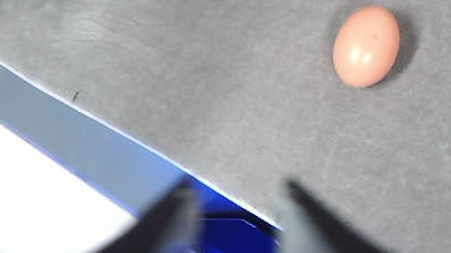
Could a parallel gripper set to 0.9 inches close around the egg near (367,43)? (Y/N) N
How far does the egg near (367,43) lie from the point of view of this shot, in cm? About 34.2 centimeters from the camera.
